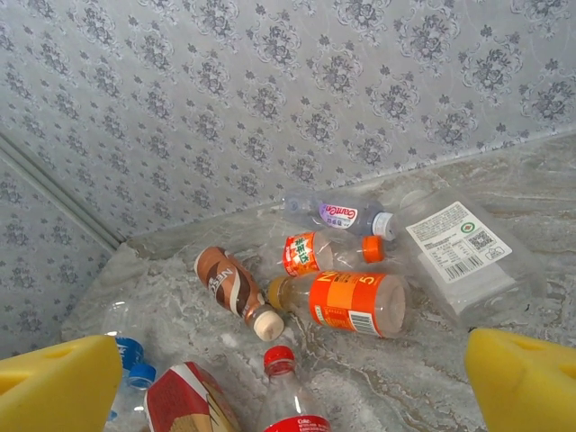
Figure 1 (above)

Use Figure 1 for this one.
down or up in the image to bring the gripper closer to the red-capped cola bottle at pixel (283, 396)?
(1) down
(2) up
(1)
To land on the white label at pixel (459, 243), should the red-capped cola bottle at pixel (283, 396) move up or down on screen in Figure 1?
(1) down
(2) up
(2)
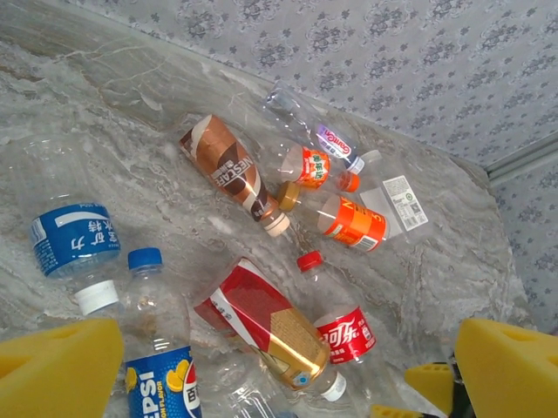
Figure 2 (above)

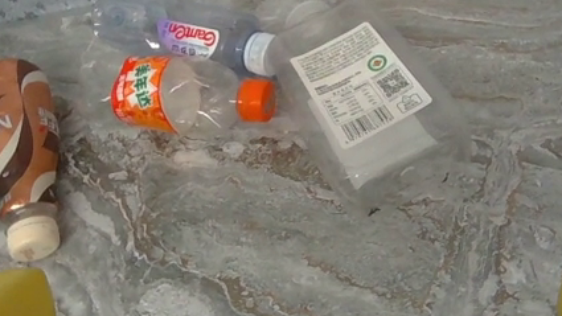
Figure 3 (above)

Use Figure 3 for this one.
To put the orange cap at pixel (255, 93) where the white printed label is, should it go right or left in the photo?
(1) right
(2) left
(1)
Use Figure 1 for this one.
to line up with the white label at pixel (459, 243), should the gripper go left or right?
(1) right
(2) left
(1)
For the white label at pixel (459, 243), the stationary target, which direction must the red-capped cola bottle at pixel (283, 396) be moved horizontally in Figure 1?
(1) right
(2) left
(1)
